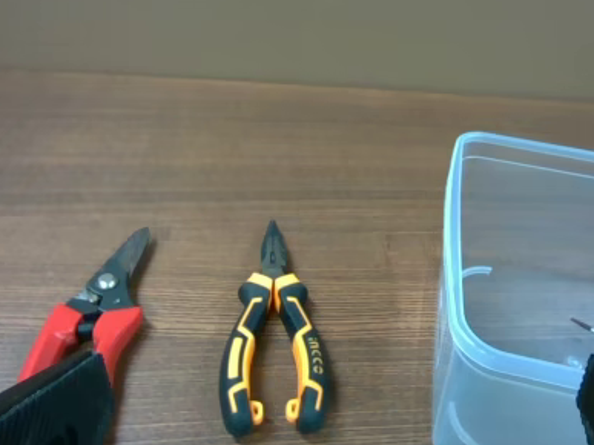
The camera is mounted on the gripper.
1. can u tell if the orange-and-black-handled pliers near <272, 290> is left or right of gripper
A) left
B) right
A
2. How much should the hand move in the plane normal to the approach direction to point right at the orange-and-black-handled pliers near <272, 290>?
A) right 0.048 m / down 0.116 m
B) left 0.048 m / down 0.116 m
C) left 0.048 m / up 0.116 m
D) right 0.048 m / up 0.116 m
B
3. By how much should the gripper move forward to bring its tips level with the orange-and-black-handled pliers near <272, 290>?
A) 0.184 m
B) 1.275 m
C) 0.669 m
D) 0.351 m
A
